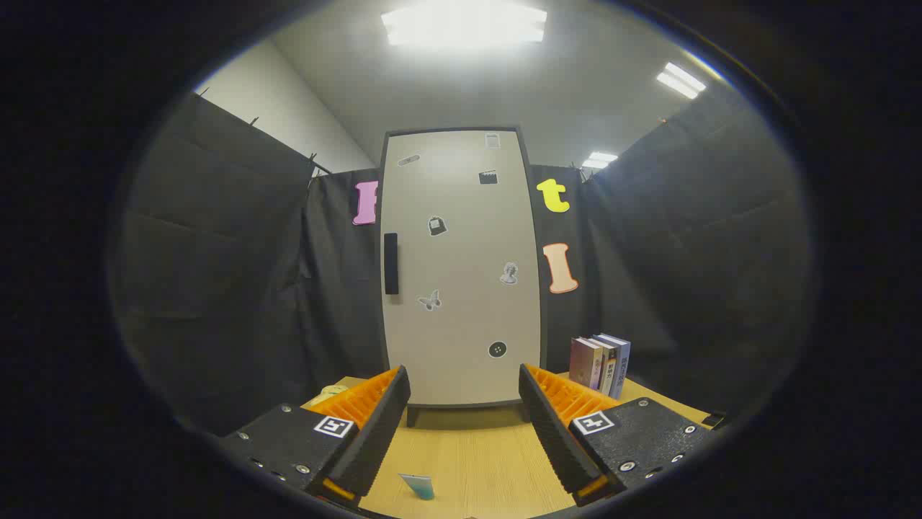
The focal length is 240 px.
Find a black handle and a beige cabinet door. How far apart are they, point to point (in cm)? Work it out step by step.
Black handle: at (390, 263), depth: about 47.7 cm
Beige cabinet door: at (461, 288), depth: about 48.5 cm
Difference in the image plane: about 16.0 cm
Depth difference = 48.5 - 47.7 = 0.8 cm
Total distance = sqrt(difference in the image plane^2 + depth difference^2) = sqrt(16.0^2 + 0.8^2) = 16.0 cm
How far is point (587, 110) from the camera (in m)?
1.767
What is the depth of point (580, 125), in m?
2.087
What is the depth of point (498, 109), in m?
1.987
